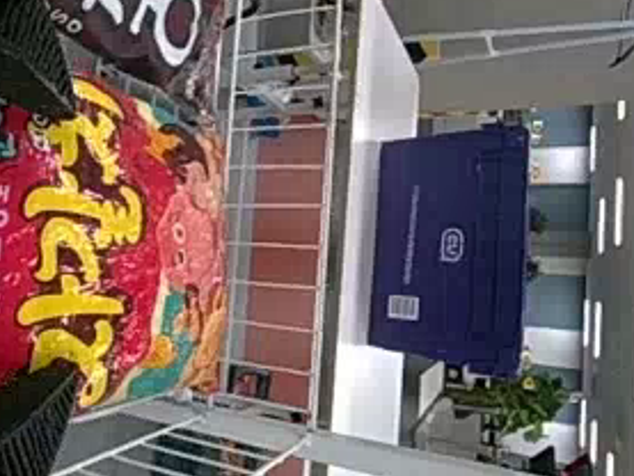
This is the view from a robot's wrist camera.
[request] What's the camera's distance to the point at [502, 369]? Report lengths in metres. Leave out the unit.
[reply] 1.046
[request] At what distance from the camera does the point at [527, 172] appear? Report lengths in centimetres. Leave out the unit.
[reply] 108.5
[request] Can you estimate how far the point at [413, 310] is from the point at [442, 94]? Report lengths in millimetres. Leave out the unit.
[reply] 1534
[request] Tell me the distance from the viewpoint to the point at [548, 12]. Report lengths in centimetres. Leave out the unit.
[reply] 190.3
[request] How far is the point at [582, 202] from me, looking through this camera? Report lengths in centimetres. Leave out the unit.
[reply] 834.4
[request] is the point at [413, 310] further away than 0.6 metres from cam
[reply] Yes.
